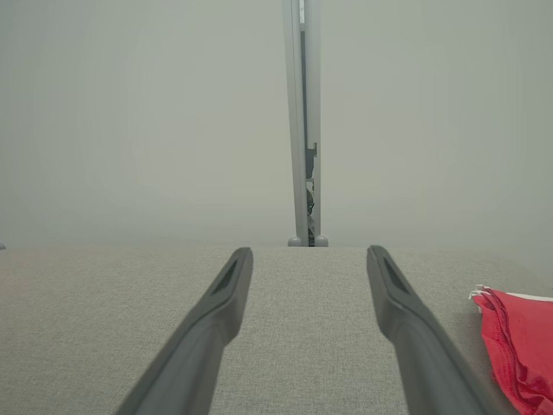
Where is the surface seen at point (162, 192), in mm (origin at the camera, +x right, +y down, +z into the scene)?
(-312, -38, 825)

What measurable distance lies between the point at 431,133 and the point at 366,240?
12.72 inches

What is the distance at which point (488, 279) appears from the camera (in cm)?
37.7

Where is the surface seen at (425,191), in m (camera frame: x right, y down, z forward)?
(0.386, -0.042, 0.710)

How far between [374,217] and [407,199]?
97mm

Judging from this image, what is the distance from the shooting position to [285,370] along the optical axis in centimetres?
26.1

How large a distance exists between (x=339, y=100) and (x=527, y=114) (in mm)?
437

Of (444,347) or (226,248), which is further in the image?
(226,248)

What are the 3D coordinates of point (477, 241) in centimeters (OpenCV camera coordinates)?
(55.1, 9.1, 72.3)

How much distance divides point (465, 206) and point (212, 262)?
64.8 centimetres

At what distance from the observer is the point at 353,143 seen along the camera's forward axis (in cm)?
70.3

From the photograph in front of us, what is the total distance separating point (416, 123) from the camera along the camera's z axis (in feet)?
2.158

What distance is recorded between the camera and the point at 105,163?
0.815 meters

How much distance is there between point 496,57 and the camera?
58.0 cm

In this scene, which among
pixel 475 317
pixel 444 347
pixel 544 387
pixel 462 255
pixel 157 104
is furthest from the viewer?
pixel 157 104

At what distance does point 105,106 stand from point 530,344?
91.9cm

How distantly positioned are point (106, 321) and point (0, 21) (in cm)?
80.0

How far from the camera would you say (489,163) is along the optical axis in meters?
0.655

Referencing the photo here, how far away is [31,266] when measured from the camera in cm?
51.9

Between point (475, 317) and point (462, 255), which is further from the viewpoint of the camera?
point (462, 255)

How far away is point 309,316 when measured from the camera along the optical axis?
0.325 m

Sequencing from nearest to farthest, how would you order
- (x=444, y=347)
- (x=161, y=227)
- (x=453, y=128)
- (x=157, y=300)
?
1. (x=444, y=347)
2. (x=157, y=300)
3. (x=453, y=128)
4. (x=161, y=227)
